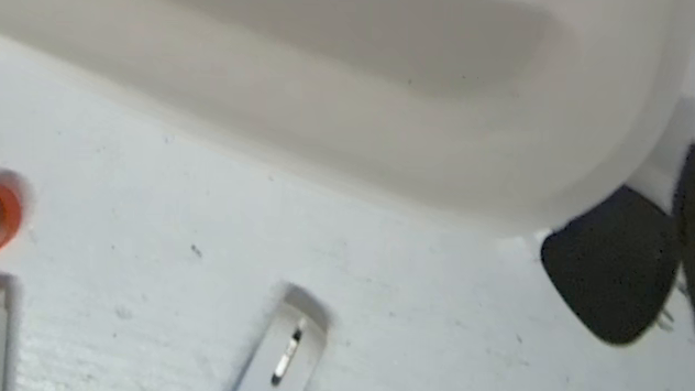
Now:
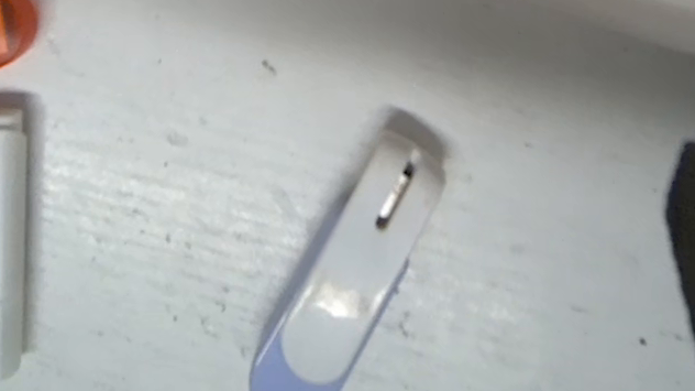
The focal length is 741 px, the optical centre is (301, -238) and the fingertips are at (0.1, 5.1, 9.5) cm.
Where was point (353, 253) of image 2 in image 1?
out of view
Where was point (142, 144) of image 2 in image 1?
[97, 318]
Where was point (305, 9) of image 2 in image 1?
[224, 205]
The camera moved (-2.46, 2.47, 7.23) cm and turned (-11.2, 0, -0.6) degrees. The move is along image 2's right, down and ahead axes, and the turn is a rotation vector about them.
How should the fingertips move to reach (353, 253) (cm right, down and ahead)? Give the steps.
Match in image 1: out of view, so can't triangulate
Depth by eye ~ 15.9 cm
Right of the camera ~ 1.1 cm
Down from the camera ~ 9.8 cm
From the fingertips = (right, down, depth) - fingertips = (1.1, 9.8, 15.9) - (0.1, 5.1, 9.5) = (1.0, 4.7, 6.4) cm
Between the fingers? no
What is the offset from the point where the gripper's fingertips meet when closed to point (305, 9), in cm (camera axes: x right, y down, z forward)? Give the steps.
Match in image 1: (224, 205)
Lens distortion: small
Without the rotation = (224, 205) rotated by (11.2, 0, 0.6) degrees = (227, 26)
Disparity in x = 227 - 305 = -78 px
Pixels from centre = 227 - 301 = -74 px
Depth = (focal length * move right - pixels from centre * move ahead) / disparity = (741 * (-2.46) - (-74) * 7.23) / (-78) = (-1822.86 - (-535.02)) / (-78) = -1287.84 / (-78) = 16.5 cm
Right of the camera ~ 0.1 cm
Down from the camera ~ 5.1 cm
From the fingertips = (right, down, depth) - fingertips = (0.1, 5.1, 16.5) - (0.1, 5.1, 9.5) = (0.0, 0.0, 7.0) cm
Between the fingers? no
